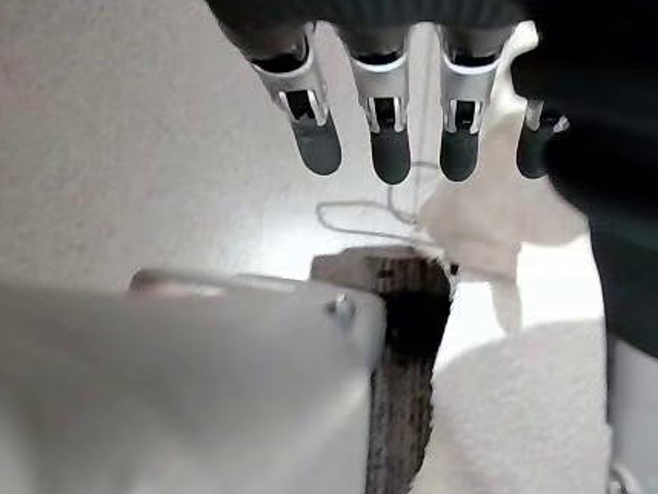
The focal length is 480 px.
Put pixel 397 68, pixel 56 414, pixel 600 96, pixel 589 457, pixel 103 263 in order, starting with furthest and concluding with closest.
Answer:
pixel 103 263 → pixel 589 457 → pixel 397 68 → pixel 56 414 → pixel 600 96

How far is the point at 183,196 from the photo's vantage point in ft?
1.691

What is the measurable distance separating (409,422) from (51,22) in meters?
0.542

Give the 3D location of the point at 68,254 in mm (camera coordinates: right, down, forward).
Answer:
(-256, 11, 526)

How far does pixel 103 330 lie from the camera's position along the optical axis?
0.434 ft

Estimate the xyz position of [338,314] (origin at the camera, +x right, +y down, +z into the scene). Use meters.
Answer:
(0.005, 0.030, 0.212)

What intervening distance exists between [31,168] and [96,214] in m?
0.081

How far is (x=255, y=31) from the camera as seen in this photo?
0.098m

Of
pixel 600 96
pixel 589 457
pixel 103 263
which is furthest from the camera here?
pixel 103 263

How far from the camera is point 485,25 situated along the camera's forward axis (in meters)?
0.085

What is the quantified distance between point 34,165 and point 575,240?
52.1 cm

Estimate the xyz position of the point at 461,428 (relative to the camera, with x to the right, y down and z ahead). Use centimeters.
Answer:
(7.7, 10.5, 26.3)

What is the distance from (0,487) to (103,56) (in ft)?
1.749

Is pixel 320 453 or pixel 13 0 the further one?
pixel 13 0

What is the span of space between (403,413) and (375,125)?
14.74 inches

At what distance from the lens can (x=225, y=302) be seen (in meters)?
0.176

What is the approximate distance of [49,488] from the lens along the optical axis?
9.6 centimetres

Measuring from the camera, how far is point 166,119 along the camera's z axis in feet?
1.728

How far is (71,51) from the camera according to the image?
0.547 meters

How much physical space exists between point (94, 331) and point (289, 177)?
1.286 ft

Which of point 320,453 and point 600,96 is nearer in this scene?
point 600,96

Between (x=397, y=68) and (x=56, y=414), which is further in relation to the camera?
(x=397, y=68)

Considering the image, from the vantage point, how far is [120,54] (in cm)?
54.1
